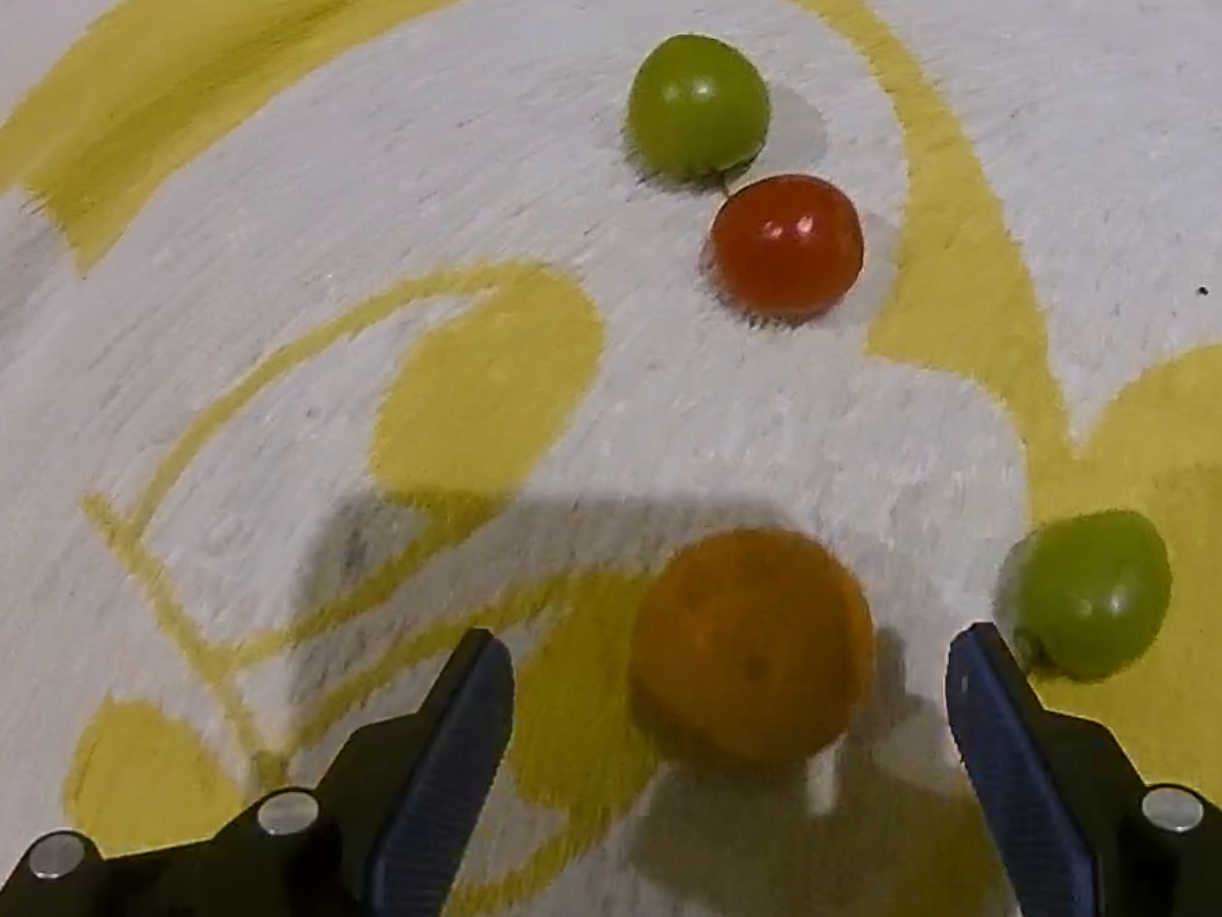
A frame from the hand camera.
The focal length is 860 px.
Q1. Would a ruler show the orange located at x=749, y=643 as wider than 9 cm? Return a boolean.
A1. false

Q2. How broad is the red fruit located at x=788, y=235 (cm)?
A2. 2.8 cm

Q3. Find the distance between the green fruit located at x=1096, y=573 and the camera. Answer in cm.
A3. 13.5 cm

